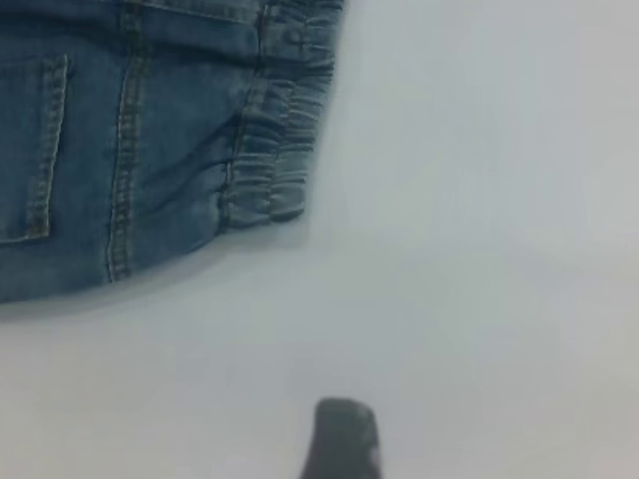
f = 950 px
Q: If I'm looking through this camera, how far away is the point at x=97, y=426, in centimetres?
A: Roughly 41.2 centimetres.
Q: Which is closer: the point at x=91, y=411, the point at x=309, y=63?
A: The point at x=91, y=411.
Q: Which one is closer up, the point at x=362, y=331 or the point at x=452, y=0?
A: The point at x=362, y=331.
